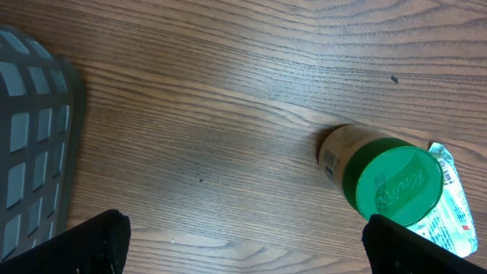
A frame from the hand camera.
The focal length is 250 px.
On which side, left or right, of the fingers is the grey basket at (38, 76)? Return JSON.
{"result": "left"}
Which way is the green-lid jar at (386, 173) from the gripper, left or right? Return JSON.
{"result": "right"}
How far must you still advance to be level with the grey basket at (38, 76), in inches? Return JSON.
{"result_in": 3.5}
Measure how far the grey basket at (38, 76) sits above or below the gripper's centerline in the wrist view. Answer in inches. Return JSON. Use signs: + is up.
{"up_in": 1.5}
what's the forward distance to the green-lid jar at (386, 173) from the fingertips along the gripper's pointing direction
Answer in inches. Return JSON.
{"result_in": 3.0}
